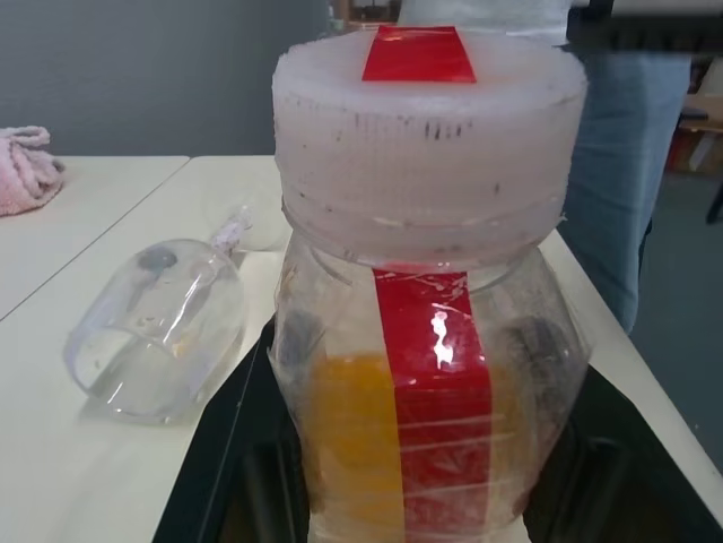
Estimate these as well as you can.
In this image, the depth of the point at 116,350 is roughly twenty-three centimetres.
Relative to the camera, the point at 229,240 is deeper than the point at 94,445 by nine centimetres.
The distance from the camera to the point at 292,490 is six centimetres.
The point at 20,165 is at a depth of forty-two centimetres.
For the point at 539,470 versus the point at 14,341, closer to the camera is the point at 539,470.
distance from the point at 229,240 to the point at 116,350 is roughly ten centimetres
